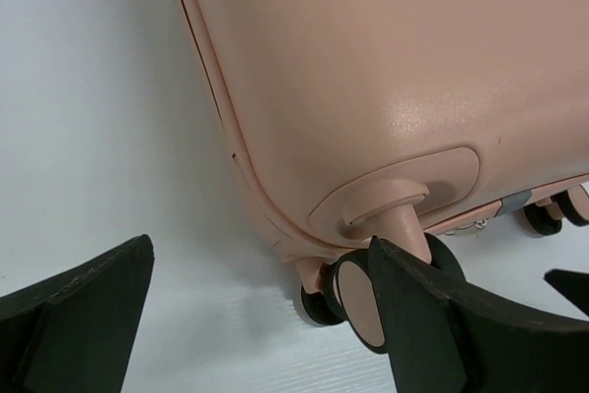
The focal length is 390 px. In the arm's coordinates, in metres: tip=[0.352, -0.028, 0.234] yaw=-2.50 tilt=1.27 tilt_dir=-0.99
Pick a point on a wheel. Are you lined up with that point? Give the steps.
Wheel: at (544, 224)
Spot straight below the gripper: (220, 312)
Offset right in the picture ≈ 0.370 m
Offset up in the picture ≈ 0.102 m
Picture right, in the arm's axes = (cos(yaw), sin(yaw)) = (cos(-2.50), sin(-2.50)) = (-0.801, -0.598)
Picture up, in the arm's axes = (-sin(yaw), cos(yaw)) = (0.598, -0.801)
Move = offset right × picture right + offset up × picture up = 0.370 × (-0.801, -0.598) + 0.102 × (0.598, -0.801) = (-0.235, -0.303) m
Target = tip + move = (0.352, -0.028) + (-0.235, -0.303) = (0.117, -0.331) m
Distance to move = √((-0.235)² + (-0.303)²) = 0.383 m
Lined up (within 0.02 m)? 0.383 ≥ 0.02, so no
